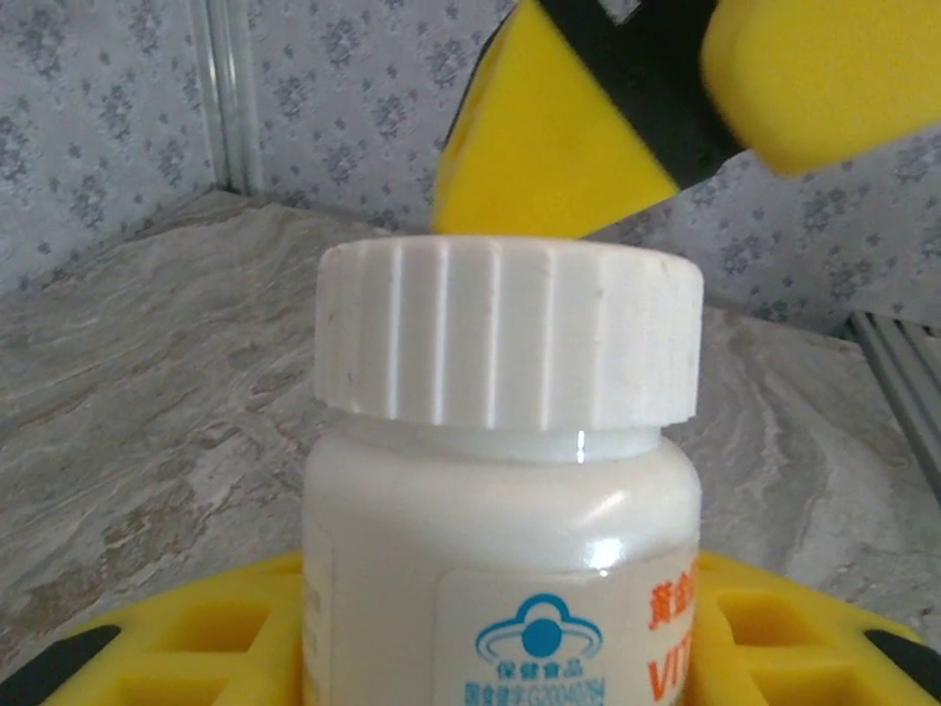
**Does the ribbed white cap at (524, 334) measure over 30 mm across?
1: Yes 2: No**
2

**From the small white bottle, is the ribbed white cap at (524, 334) down or up in the frame?
1: down 2: up**
2

